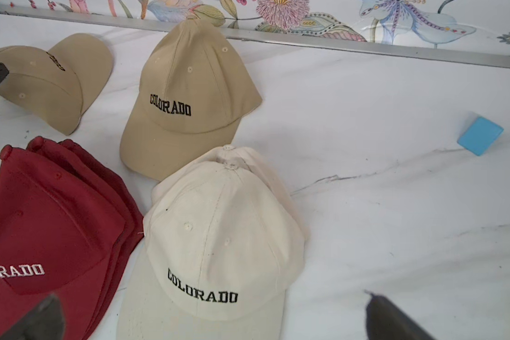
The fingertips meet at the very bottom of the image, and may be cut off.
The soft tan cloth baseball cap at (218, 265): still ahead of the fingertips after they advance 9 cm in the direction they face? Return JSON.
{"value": true}
